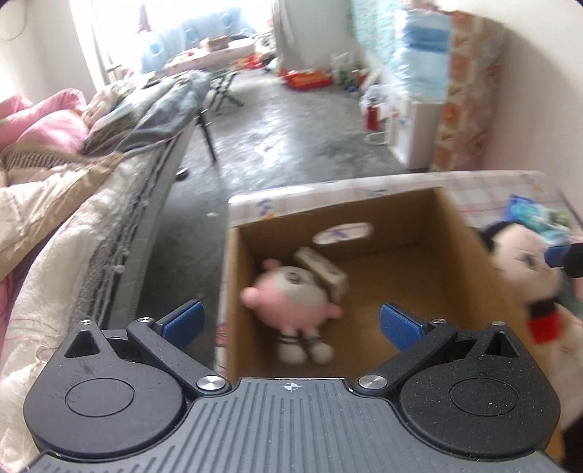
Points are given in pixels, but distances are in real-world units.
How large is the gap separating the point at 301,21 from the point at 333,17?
0.278m

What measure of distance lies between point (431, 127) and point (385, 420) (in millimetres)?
1230

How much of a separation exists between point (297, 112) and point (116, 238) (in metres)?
1.644

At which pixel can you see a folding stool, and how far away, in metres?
[224,91], 1.899 metres

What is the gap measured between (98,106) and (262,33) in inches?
111.52

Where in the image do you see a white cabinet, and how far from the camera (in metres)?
(419, 135), 1.048 metres

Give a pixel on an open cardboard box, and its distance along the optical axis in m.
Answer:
(463,255), 0.285 m

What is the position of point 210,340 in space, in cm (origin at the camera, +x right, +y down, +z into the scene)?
(-25.6, 30.7, 77.9)

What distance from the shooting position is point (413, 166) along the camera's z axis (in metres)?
1.187

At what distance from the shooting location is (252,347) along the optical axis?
0.896 feet

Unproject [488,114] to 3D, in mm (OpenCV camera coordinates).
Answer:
(690, -446, 708)

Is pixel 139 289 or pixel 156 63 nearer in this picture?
pixel 139 289

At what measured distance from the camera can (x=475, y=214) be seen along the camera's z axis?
1.398ft

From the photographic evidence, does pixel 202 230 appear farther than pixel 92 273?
Yes

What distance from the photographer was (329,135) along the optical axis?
149.5 cm

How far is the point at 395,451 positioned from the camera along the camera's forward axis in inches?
1.52

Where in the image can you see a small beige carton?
(323, 271)

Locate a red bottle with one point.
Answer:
(372, 115)

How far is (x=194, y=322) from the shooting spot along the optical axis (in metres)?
0.120

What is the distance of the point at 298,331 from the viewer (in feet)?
1.031

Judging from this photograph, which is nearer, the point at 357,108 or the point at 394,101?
the point at 394,101

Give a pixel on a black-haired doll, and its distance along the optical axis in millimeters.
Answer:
[525, 262], 240 millimeters

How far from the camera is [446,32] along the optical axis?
673 millimetres
